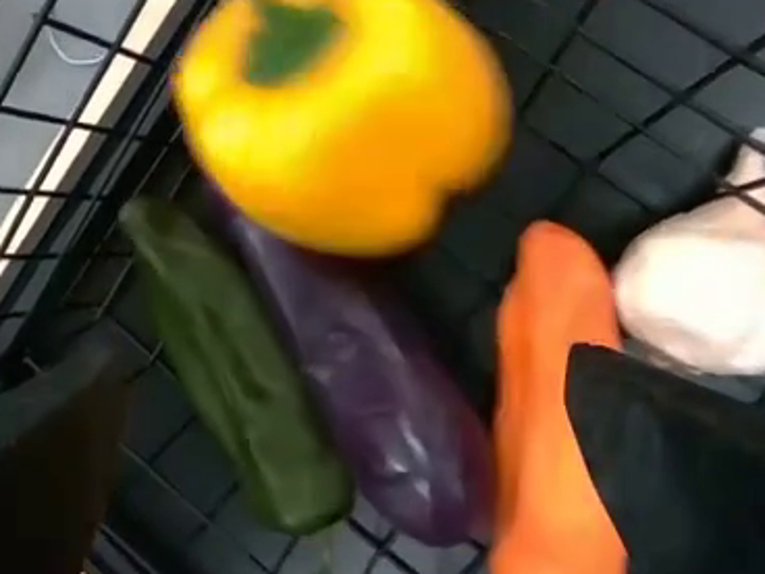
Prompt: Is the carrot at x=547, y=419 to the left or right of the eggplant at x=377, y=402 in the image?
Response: Right

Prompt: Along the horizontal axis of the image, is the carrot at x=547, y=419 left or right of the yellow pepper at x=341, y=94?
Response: Right

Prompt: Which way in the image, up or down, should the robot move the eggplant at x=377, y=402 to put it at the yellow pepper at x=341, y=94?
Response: Up

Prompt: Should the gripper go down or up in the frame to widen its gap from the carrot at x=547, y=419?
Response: Up

